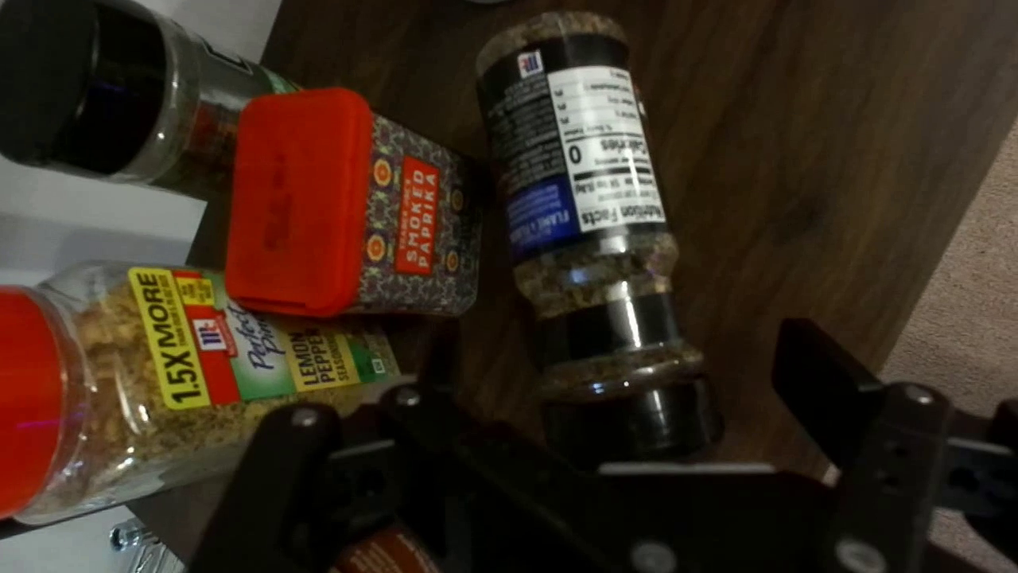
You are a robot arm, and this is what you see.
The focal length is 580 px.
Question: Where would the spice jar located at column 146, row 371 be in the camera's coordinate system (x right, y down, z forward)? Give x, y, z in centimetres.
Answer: (-9.2, 2.1, 14.7)

